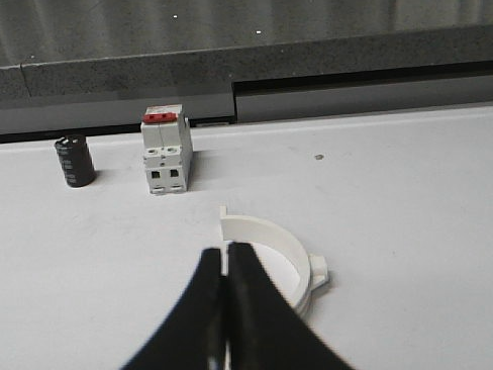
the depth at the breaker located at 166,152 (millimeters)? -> The breaker located at 166,152 sits about 458 millimeters away.
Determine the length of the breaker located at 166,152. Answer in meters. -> close to 0.083 meters
